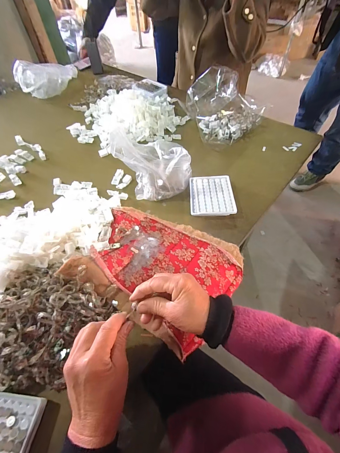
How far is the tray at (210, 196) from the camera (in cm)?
57.7
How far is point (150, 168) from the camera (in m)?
0.496
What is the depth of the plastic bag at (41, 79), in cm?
95.4
